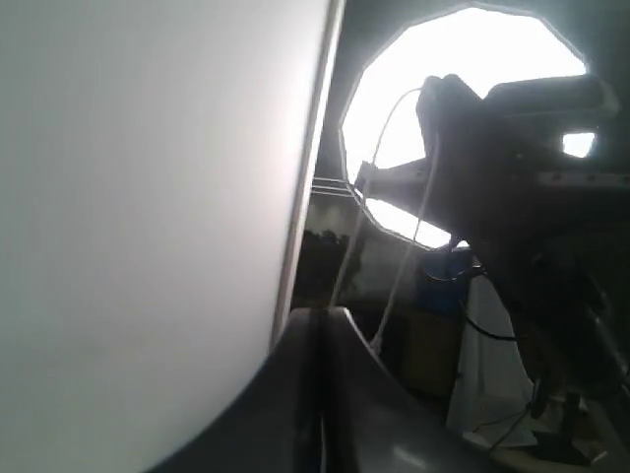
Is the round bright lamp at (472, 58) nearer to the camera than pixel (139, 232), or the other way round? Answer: pixel (139, 232)
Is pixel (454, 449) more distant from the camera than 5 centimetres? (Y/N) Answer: Y
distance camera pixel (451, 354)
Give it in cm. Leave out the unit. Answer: 337.3
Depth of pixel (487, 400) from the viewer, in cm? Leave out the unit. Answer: 213.7
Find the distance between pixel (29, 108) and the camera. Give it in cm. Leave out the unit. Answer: 65.5
